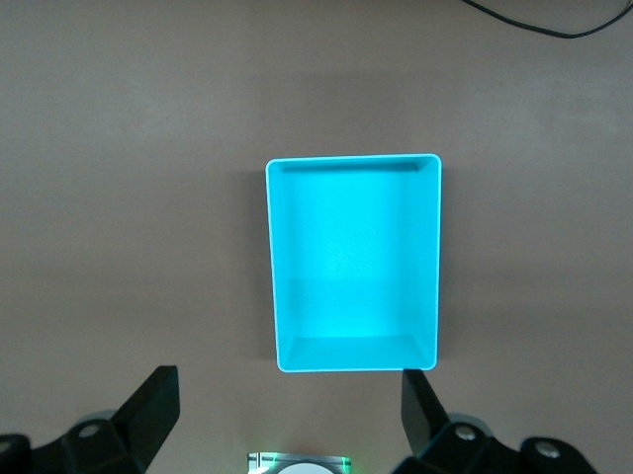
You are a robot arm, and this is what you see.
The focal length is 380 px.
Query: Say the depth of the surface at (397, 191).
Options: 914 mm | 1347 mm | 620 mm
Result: 620 mm
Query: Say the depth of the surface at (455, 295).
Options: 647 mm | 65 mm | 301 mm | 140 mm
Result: 647 mm
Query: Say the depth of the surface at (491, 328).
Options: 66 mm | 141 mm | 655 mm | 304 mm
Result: 655 mm
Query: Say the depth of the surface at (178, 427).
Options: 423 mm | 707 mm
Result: 707 mm
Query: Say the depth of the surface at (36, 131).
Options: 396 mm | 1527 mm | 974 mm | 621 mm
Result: 621 mm
